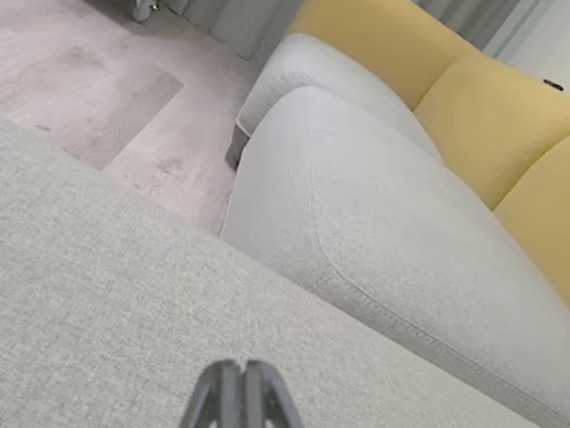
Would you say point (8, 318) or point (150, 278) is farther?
point (150, 278)

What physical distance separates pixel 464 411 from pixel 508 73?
206.1cm

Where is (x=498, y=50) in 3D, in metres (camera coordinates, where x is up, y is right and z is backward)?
(0.791, 1.047, -3.451)

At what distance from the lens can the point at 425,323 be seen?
0.64 m

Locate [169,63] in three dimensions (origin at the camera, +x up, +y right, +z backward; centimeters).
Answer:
(54.8, -43.5, -249.1)

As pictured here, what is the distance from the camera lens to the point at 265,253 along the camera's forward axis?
737 millimetres

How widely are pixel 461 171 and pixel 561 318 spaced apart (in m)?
1.06

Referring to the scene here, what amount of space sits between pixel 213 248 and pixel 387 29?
2.53m

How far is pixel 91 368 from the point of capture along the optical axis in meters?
0.22

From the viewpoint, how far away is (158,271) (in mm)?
321

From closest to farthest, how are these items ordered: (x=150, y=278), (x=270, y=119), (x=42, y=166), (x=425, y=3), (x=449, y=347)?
(x=150, y=278)
(x=42, y=166)
(x=449, y=347)
(x=270, y=119)
(x=425, y=3)

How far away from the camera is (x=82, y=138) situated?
4.654ft

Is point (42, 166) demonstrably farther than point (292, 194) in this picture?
No

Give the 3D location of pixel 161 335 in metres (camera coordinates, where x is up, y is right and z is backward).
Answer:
(-0.051, -0.053, -0.268)

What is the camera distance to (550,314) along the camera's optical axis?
905 mm

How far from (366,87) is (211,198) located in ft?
2.65

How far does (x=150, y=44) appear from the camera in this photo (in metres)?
2.56

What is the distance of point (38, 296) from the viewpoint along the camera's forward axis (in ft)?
0.80

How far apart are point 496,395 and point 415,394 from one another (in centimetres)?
33.1

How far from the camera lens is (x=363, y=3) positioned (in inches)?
109.43

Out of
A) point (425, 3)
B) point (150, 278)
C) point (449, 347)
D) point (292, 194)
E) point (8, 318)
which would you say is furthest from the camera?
point (425, 3)

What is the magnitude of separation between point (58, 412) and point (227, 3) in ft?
11.71
